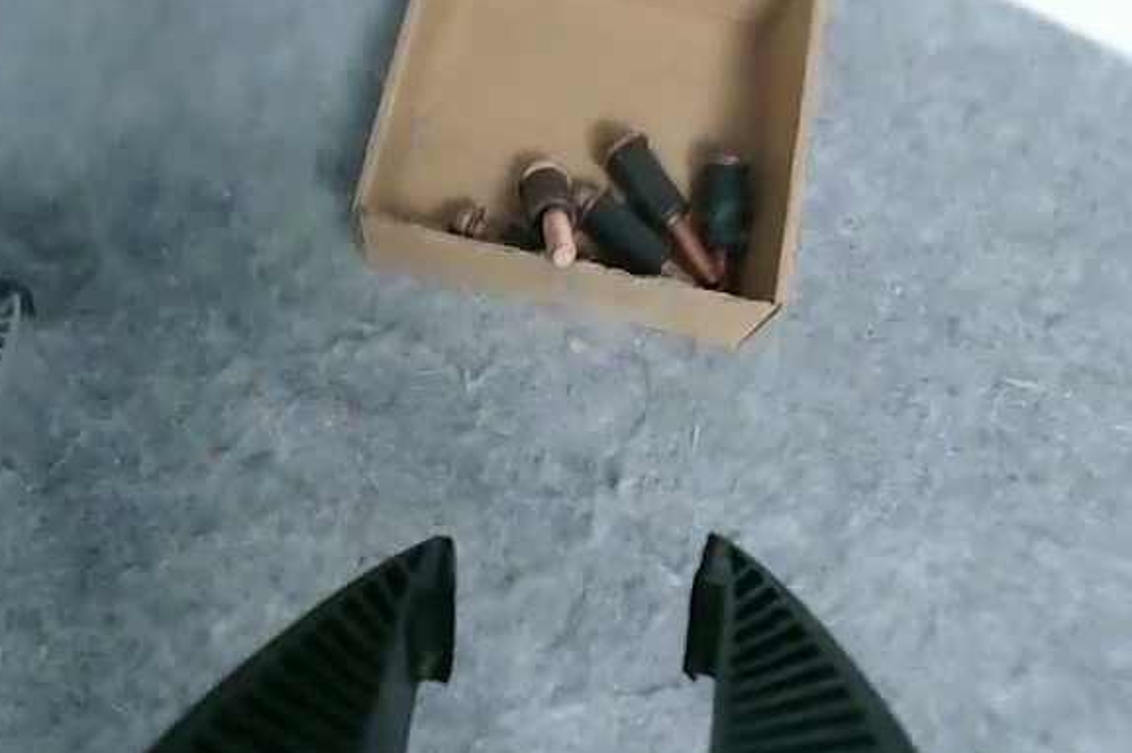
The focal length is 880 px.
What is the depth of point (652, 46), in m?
0.383
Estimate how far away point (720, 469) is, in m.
0.338
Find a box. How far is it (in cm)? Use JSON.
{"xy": [540, 36], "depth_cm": 37.9}
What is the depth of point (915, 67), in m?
0.397
